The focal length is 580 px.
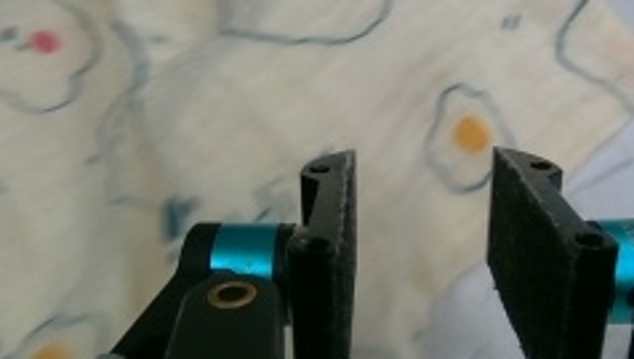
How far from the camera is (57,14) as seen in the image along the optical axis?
233 mm

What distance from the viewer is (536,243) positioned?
0.078 meters

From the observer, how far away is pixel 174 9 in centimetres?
22.4

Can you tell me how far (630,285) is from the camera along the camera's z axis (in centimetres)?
6.9

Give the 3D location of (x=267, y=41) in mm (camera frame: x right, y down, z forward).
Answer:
(-17, -48, 203)

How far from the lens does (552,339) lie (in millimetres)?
71

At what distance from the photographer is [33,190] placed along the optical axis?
0.192 metres

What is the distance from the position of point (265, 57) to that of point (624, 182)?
121mm

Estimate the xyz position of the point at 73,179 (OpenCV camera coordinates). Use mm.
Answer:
(-77, 0, 192)

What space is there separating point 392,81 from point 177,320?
0.137 m

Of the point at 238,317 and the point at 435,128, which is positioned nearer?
the point at 238,317

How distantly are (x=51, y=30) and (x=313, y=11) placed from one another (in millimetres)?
103

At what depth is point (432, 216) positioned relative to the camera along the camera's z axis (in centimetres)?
16.4

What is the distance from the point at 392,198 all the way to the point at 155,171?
7.2 cm

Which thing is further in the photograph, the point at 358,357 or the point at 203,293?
the point at 358,357

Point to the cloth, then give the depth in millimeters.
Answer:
(201, 59), 205 millimeters

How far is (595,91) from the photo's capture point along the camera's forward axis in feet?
0.578

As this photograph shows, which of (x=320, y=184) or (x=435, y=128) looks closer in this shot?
(x=320, y=184)
